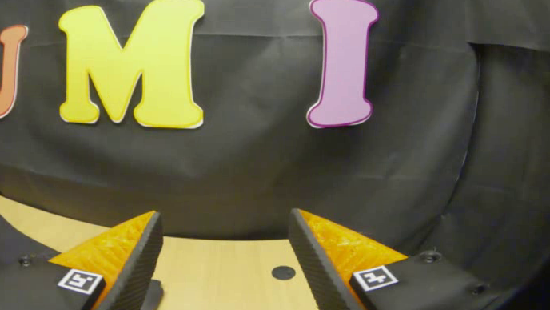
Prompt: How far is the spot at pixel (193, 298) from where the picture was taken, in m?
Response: That's 0.439m.

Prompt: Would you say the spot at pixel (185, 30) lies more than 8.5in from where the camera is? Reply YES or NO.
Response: YES

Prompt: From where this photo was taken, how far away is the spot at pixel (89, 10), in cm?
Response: Roughly 36.2cm from the viewpoint.

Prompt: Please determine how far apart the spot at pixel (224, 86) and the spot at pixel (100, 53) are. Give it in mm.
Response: The distance is about 289mm.

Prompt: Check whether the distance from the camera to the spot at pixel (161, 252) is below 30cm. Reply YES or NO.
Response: NO

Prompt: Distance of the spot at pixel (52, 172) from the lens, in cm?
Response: About 48.8cm.

